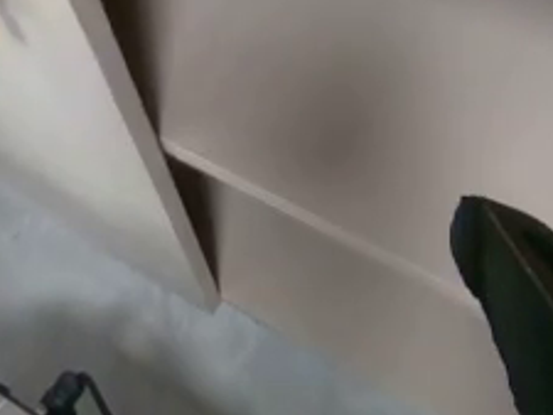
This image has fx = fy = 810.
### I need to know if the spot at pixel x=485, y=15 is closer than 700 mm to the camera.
yes

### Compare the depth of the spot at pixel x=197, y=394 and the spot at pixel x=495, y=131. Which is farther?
the spot at pixel x=197, y=394

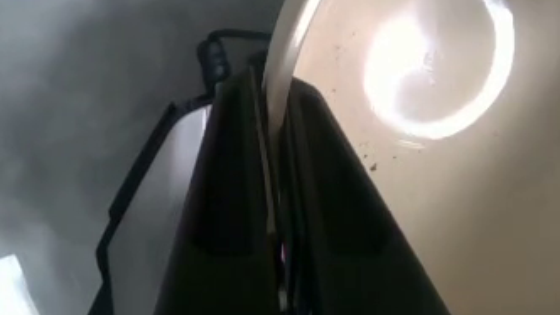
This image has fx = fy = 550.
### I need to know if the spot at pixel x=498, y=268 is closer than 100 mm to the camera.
no

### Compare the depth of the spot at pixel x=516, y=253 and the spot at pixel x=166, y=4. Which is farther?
the spot at pixel x=166, y=4

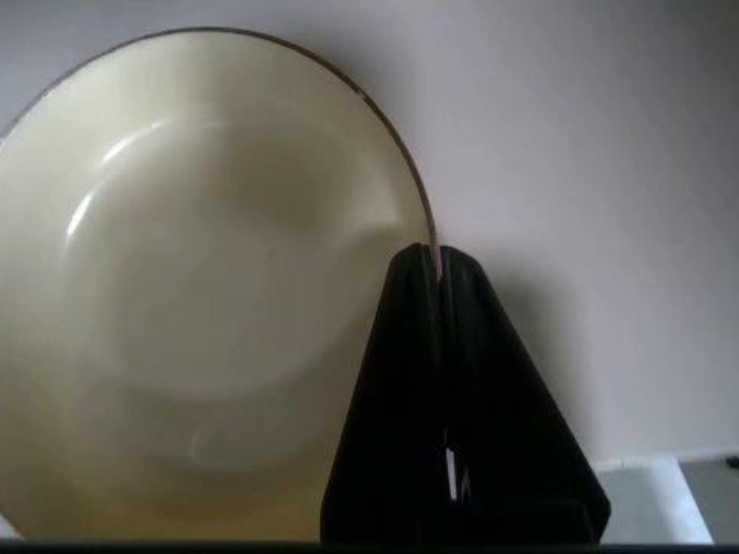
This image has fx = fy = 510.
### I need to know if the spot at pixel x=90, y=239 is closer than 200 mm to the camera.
yes

